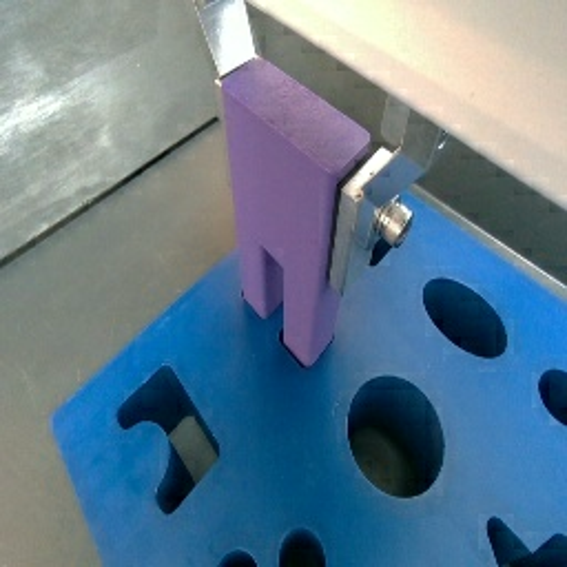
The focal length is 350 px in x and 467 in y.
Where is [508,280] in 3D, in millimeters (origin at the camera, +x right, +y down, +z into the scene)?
(132, -1, 195)

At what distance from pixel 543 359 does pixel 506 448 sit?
45 mm

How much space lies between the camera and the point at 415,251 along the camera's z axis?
0.209 meters

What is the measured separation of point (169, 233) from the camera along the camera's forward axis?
0.985ft

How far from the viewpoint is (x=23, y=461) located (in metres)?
0.213

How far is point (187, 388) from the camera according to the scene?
0.574 ft

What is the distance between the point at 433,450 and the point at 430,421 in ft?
0.034

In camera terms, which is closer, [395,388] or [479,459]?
[479,459]

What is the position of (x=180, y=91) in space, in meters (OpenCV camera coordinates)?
(-0.101, -0.151, 0.361)

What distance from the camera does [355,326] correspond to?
7.33 inches

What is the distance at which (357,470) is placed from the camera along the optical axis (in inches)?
5.95

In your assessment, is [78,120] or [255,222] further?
[78,120]

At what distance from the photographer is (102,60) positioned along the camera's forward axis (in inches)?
13.00

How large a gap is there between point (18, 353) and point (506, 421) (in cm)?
31.0

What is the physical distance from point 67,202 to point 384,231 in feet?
1.006

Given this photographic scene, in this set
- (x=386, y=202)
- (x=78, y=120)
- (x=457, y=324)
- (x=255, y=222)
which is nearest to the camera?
(x=386, y=202)

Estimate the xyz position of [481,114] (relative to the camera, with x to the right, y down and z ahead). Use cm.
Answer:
(3.9, -2.4, 6.5)

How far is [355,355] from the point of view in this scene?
0.178 m

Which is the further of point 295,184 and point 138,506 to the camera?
point 138,506

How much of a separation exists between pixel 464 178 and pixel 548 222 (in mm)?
63

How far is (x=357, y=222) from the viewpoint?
105 millimetres

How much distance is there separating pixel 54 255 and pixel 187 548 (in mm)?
243

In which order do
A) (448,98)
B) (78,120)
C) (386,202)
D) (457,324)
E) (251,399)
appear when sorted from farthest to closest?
(78,120) > (457,324) > (251,399) > (386,202) > (448,98)
